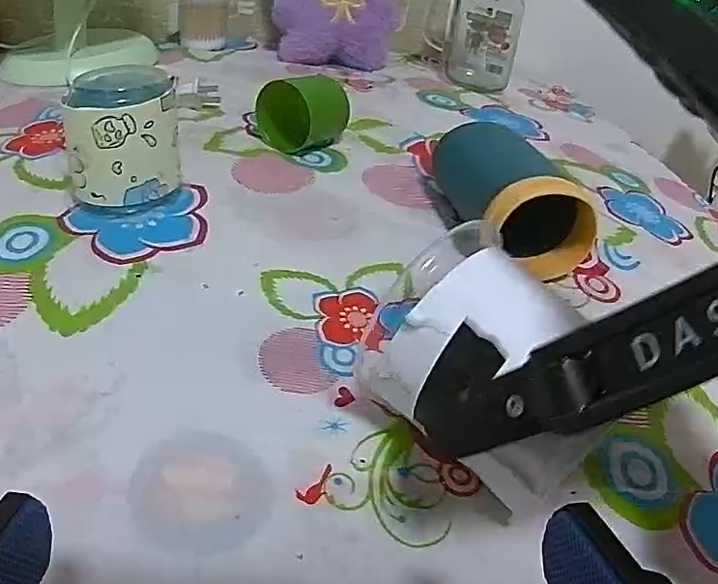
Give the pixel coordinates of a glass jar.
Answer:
(486, 26)

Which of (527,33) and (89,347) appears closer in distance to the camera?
(89,347)

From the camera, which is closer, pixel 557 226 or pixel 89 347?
pixel 89 347

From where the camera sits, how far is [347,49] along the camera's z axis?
0.599m

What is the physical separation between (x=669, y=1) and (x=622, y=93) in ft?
2.688

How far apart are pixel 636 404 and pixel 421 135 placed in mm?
382

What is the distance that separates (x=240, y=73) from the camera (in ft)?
1.805

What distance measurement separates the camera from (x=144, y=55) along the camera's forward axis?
543 millimetres

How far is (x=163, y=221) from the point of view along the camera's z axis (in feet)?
1.018

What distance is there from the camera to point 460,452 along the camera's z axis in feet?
0.543

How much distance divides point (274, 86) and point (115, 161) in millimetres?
144

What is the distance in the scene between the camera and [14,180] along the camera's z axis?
1.075 ft

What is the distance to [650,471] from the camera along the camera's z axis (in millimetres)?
217

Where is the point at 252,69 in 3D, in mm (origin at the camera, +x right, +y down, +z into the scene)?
(-103, -227, 568)

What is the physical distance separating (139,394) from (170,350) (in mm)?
28

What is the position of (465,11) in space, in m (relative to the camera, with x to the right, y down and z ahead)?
(0.119, -0.298, 0.577)

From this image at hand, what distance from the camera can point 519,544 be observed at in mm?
183

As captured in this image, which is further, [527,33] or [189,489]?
[527,33]
